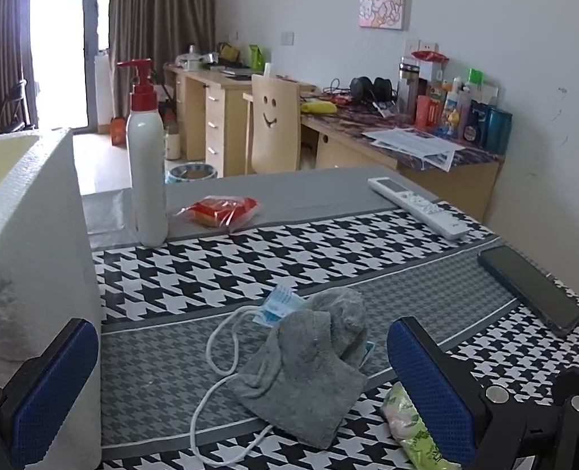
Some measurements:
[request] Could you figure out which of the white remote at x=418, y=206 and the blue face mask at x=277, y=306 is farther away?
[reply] The white remote is more distant.
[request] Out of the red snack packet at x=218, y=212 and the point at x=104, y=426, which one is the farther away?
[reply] The red snack packet at x=218, y=212 is the farther one.
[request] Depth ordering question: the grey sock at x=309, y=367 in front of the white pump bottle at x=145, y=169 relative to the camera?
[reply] yes
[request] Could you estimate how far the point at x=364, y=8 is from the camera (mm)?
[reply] The camera is 1327 mm from the point at x=364, y=8.
